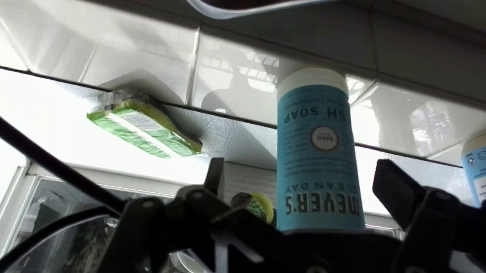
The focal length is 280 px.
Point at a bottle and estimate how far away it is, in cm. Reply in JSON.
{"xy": [319, 205], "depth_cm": 18.4}
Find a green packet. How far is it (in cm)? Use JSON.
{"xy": [130, 115], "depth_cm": 28.1}
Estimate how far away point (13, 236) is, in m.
0.486
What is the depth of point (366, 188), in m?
0.490
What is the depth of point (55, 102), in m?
0.320
